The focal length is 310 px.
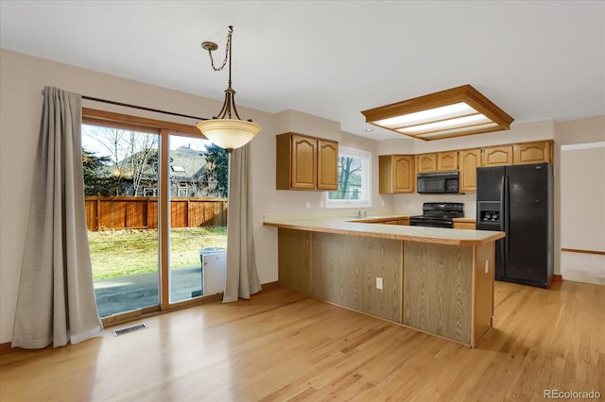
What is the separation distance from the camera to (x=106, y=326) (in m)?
3.05

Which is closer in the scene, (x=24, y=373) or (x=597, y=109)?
(x=24, y=373)

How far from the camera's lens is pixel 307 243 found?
408 cm

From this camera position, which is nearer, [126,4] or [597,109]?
[126,4]

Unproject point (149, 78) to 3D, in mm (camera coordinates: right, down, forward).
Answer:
(-1573, -1261, 3170)

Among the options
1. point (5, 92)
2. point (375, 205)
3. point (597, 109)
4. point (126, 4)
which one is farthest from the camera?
point (375, 205)

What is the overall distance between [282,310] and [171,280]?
1340mm

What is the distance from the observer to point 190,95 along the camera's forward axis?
11.9ft

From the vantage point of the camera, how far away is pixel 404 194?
6590mm

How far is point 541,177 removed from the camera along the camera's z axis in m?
4.30

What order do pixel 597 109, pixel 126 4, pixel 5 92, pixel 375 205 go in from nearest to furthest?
pixel 126 4
pixel 5 92
pixel 597 109
pixel 375 205

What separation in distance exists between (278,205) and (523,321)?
3160 millimetres

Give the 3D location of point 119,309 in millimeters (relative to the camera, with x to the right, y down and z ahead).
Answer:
(-1927, 1140, 3240)

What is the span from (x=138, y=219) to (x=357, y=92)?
9.35 ft

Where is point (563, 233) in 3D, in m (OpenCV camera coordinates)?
(6.14, 0.77, 7.22)

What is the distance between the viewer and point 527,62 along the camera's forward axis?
274 centimetres

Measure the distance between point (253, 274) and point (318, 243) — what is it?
95 cm

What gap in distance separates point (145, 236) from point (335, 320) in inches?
89.7

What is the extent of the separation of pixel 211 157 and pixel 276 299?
2000 mm

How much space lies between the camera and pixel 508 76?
9.97ft

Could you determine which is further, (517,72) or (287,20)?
(517,72)

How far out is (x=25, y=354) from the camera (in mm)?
2521

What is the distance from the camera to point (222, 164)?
159 inches
